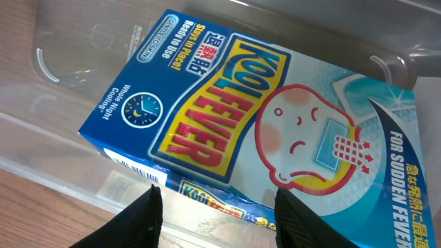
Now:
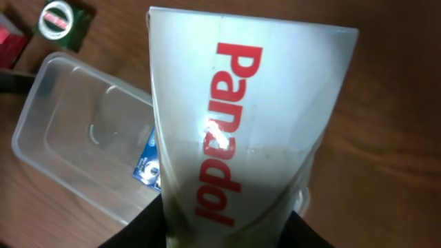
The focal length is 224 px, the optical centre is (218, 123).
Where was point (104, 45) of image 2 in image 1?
out of view
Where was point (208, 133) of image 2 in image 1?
moved
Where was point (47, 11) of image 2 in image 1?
out of view
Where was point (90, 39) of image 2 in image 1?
out of view
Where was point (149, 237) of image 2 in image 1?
on the gripper
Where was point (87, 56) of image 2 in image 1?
out of view
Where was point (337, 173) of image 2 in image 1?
out of view
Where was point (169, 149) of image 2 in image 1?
moved
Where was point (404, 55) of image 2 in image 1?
out of view
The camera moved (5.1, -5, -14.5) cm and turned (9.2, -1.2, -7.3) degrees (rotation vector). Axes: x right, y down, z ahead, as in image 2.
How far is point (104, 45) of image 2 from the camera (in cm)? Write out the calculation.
In image 1: out of view, so can't triangulate
Estimated depth ≈ 34.2 cm
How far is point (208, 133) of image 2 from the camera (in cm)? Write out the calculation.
In image 1: it moved, so can't triangulate
Estimated depth ≈ 6.6 cm
